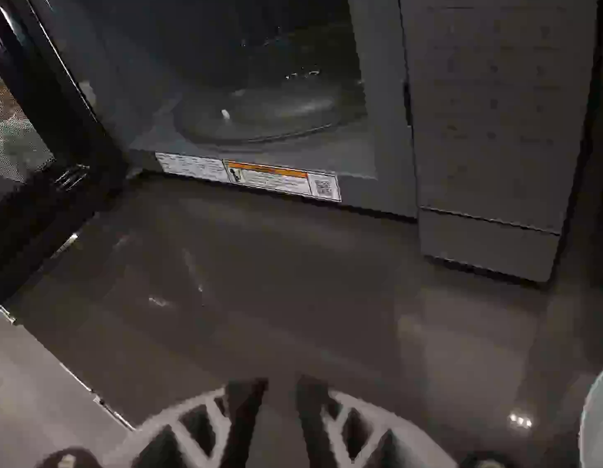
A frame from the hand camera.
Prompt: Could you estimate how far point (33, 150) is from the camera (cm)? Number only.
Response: 41.9

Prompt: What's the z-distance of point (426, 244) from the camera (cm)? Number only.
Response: 27.9

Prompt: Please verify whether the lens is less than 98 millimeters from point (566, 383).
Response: No

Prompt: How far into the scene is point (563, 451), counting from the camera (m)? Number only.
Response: 0.184

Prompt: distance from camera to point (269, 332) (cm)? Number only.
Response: 28.7

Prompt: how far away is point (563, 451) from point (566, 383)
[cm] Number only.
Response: 4.0

